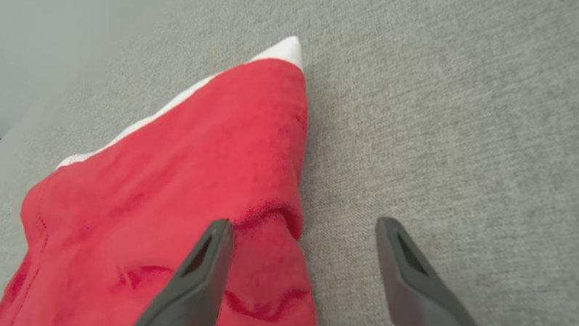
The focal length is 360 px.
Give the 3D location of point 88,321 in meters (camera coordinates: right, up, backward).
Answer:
(-0.079, -0.062, -0.135)

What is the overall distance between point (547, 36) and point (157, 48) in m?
0.282

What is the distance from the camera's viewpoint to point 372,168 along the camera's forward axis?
138 millimetres

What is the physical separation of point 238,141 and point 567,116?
0.347 ft

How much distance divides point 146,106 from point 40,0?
2.077 ft

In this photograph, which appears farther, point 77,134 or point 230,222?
point 77,134

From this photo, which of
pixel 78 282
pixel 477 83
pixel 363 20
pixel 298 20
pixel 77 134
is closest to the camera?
pixel 477 83

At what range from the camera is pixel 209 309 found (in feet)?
0.271

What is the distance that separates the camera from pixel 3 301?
0.175 metres

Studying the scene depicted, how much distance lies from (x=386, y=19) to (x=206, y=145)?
0.328ft

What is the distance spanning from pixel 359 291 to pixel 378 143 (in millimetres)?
57

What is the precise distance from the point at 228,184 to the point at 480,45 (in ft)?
0.346

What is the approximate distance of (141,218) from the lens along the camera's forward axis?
0.471 ft

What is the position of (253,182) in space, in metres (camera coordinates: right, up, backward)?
(-0.011, -0.007, -0.119)

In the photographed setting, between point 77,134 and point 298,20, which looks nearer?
point 298,20

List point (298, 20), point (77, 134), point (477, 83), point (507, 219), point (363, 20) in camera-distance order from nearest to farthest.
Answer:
point (507, 219)
point (477, 83)
point (363, 20)
point (298, 20)
point (77, 134)

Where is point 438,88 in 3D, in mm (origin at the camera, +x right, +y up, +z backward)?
(56, 28, -138)

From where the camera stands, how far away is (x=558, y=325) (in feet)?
0.289

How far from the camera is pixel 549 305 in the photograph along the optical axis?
0.298 feet

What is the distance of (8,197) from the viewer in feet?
1.263

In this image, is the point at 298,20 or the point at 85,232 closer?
the point at 85,232

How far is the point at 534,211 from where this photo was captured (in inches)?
4.03

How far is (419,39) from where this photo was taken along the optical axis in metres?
0.154
